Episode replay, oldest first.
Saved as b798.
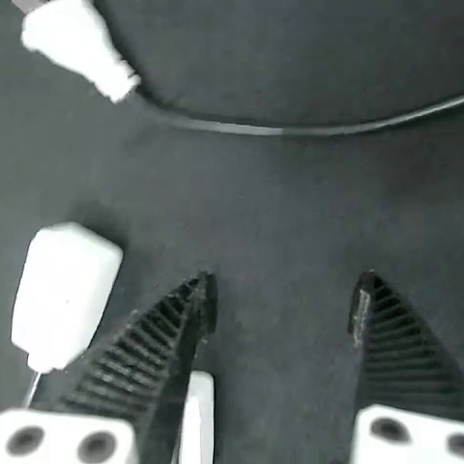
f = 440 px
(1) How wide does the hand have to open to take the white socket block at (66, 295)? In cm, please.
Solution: approx. 3.3 centimeters
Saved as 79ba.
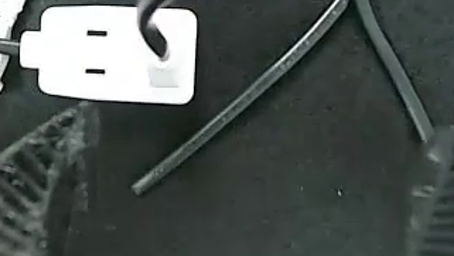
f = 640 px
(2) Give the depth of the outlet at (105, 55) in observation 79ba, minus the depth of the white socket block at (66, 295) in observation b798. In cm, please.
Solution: 3.5 centimeters
